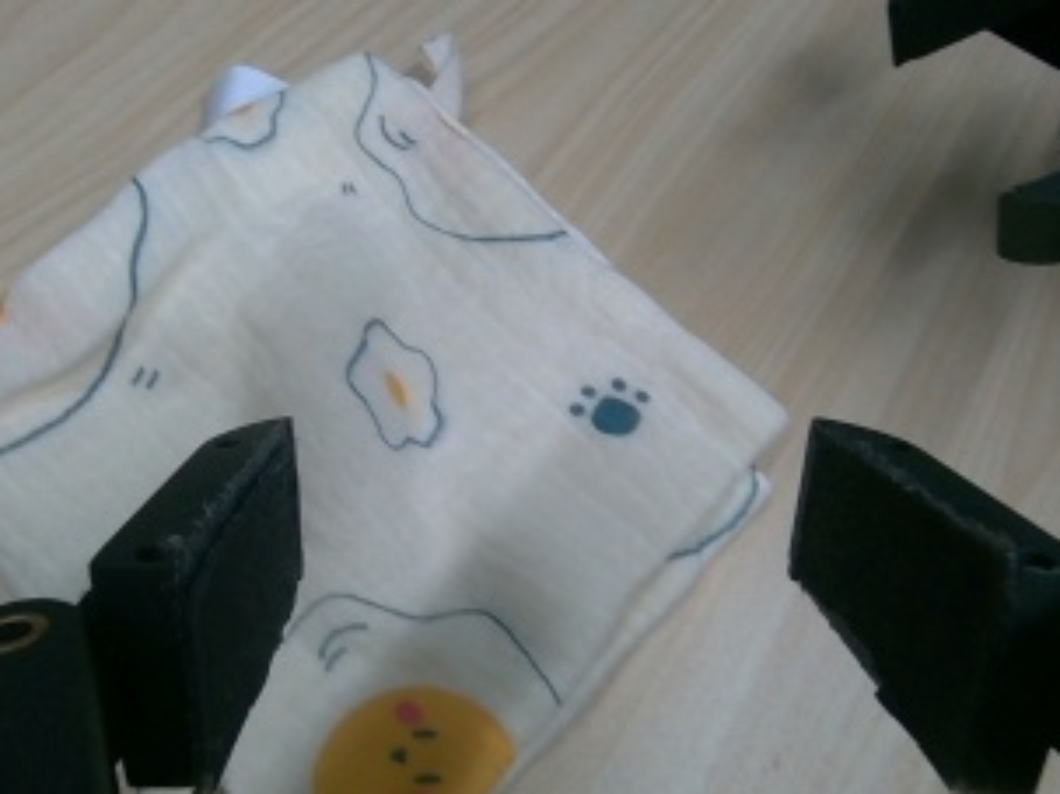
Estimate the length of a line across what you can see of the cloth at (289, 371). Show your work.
Real size ≈ 14.8 cm
Endpoints: (143, 174), (556, 730)
Apparent size = √((556 - 143)² + (730 - 174)²) = 693 px
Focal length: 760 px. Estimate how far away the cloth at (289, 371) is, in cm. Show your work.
Depth = focal length × real size / apparent size = 760 × 14.8 / 693 = 16.2 cm
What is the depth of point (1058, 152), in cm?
27.2
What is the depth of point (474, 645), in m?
0.15
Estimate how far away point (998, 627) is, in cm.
6.7
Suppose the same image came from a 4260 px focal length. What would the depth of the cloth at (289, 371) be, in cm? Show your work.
Depth = focal length × real size / apparent size = 4260 × 14.8 / 693 = 91.0 cm
